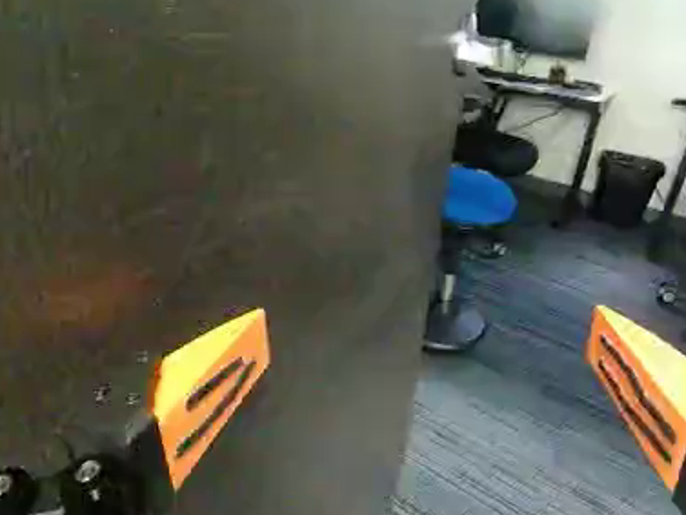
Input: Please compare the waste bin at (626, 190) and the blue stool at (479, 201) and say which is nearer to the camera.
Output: blue stool
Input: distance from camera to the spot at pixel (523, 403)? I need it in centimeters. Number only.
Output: 127.9
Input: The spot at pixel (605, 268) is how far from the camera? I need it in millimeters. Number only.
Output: 1975
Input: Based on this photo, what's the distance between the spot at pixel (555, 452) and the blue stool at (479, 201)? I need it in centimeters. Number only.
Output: 72.1
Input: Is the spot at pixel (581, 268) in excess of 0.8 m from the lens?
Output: Yes.
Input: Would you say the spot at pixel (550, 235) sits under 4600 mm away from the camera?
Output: Yes.
